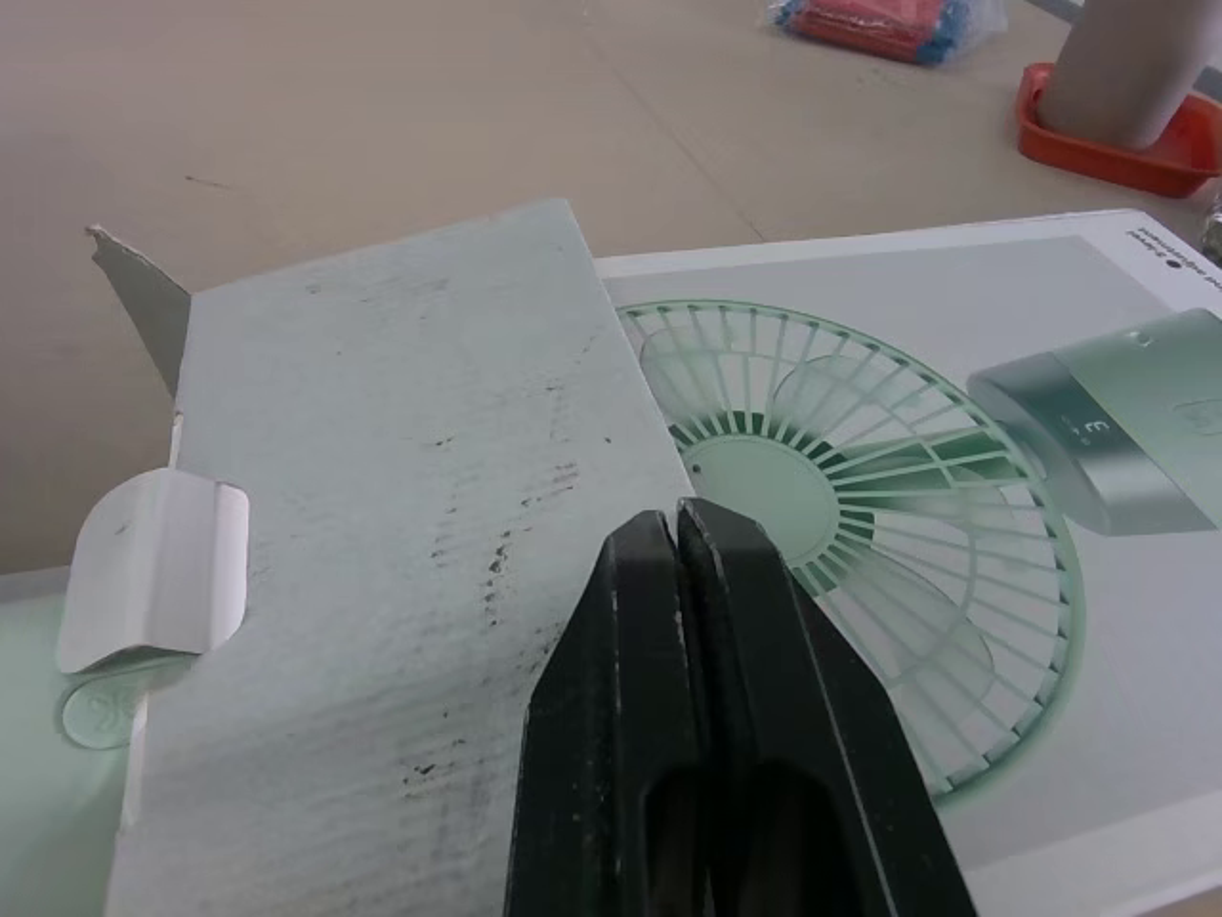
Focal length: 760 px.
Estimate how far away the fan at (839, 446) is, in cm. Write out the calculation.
Real span ≈ 9.9 cm
Edges: (727, 302), (1049, 715)
Apparent span = √((1049 − 727)² + (715 − 302)²) = 524 px
Depth = focal length × real span / apparent span = 760 × 9.9 / 524 = 14.4 cm
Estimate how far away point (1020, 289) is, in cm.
18.1
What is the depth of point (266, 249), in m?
0.300
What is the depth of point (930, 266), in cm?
18.5
